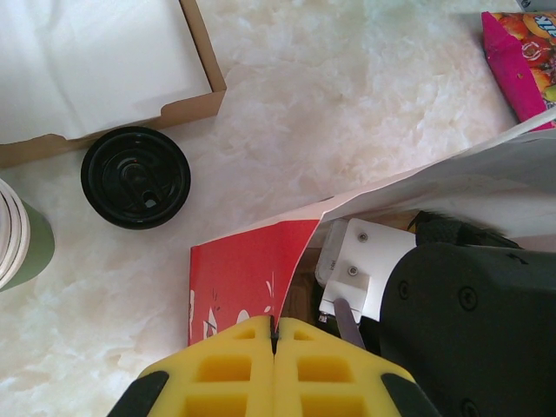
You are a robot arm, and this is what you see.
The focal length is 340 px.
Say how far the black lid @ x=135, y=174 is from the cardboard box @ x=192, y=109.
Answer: About 0.080 meters.
